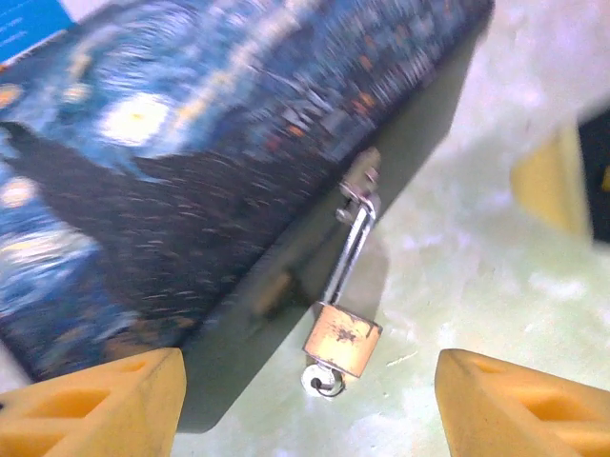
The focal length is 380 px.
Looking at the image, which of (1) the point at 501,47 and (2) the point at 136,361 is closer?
(2) the point at 136,361

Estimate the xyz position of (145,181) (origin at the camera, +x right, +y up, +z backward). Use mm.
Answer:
(-60, 18, -141)

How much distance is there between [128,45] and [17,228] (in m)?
0.10

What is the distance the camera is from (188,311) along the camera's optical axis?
0.373 feet

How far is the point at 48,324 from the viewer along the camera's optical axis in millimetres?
116

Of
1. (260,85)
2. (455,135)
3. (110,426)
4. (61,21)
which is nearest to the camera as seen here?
(110,426)

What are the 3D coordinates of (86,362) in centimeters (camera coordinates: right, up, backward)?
(-6.4, -3.9, -10.9)

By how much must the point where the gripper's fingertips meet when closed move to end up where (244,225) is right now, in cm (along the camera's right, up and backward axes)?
(-2.2, 3.1, -3.2)

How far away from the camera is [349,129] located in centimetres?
14.4

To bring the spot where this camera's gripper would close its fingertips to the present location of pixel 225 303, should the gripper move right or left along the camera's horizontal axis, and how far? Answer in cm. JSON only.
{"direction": "left", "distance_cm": 2.5}

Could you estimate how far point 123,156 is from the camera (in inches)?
5.84

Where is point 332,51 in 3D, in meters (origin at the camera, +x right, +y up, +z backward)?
(0.012, 0.079, -0.167)

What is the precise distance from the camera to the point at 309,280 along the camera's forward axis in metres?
0.17

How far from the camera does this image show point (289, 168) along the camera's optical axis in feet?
0.45

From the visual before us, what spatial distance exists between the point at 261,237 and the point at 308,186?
0.082 ft

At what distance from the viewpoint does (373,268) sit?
8.11 inches

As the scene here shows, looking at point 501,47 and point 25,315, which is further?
point 501,47

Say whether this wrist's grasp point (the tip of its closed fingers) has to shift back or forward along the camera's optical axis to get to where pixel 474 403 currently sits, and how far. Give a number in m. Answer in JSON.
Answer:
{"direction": "back", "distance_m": 0.021}

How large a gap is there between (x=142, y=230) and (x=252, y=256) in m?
0.04

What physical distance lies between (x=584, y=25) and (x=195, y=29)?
0.29 m

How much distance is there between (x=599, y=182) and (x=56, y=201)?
0.18 metres

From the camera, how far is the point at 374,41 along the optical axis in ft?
0.55

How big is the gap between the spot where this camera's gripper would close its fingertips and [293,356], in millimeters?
98

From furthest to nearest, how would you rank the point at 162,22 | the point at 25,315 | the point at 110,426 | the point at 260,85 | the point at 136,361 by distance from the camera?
the point at 162,22, the point at 260,85, the point at 25,315, the point at 136,361, the point at 110,426

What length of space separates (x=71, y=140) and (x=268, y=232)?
9.9 cm

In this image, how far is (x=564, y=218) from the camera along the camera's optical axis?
0.11 meters

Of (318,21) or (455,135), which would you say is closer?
(318,21)
